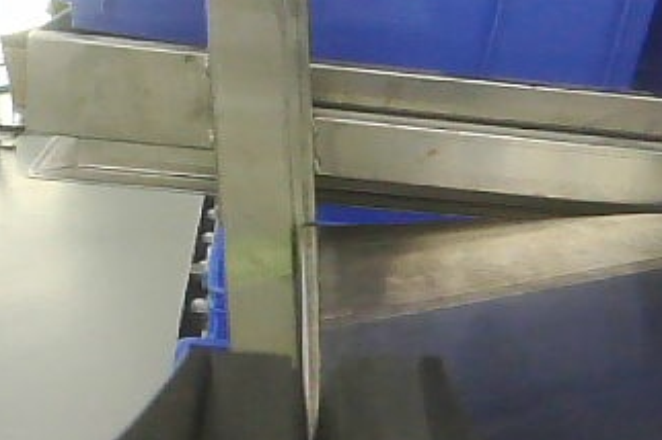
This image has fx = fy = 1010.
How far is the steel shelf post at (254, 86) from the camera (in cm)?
62.2
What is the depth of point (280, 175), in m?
0.64
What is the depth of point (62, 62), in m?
0.67
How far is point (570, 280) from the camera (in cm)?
57.2
